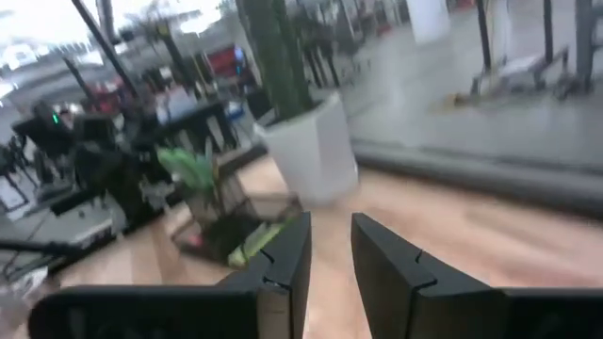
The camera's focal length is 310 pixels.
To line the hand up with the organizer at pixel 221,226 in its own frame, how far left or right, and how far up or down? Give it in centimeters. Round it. Shift 13 cm left and 18 cm down.
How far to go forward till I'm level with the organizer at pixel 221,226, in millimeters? 305 mm forward.
